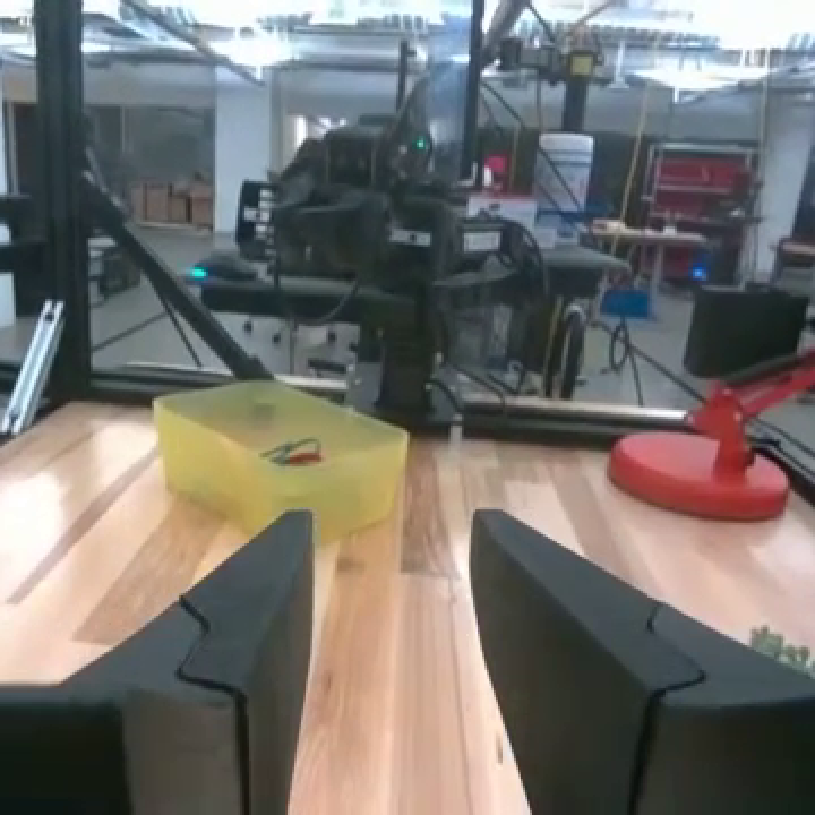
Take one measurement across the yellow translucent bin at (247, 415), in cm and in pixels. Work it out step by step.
Real size ~ 19.3 cm
Opposite edges: (158, 445), (398, 476)
Size in pixels = sqrt((398 - 158)**2 + (476 - 445)**2) = 242 px
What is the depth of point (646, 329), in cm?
434.1
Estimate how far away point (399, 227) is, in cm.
59.7
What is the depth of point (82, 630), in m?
0.410
